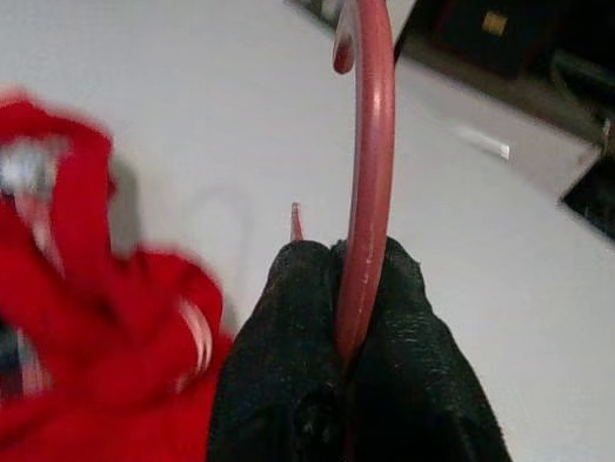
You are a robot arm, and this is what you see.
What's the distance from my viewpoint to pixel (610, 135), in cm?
106.2 centimetres
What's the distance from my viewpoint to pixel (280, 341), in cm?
6.2 centimetres
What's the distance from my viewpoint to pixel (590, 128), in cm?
106.1 centimetres
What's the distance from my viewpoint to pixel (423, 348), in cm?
6.3 centimetres
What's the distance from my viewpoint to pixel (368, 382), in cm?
6.4 centimetres
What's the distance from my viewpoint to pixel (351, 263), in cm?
6.6 centimetres
